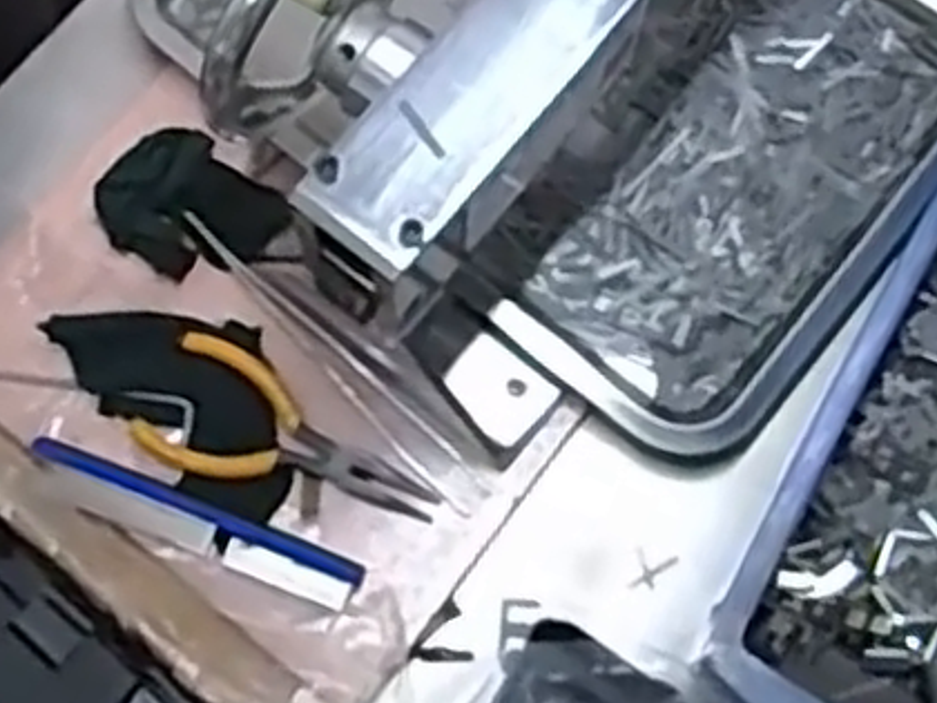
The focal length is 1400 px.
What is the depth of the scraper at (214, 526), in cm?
56.3
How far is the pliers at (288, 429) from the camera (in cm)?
57.3
